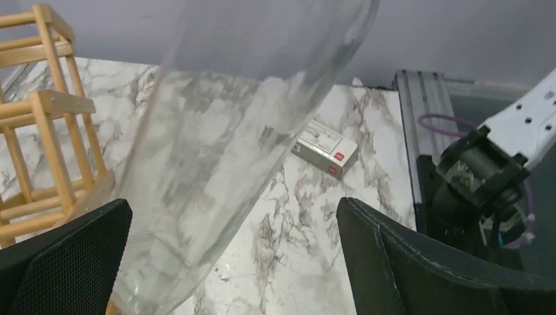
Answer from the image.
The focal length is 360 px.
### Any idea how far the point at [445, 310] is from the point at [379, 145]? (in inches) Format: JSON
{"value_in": 21.8}

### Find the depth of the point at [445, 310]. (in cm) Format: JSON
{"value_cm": 7.4}

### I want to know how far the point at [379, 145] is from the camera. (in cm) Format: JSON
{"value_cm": 61.0}

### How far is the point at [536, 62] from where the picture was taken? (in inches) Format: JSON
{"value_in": 27.1}

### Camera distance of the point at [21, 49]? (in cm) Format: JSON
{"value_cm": 45.3}

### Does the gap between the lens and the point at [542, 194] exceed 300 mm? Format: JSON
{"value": true}

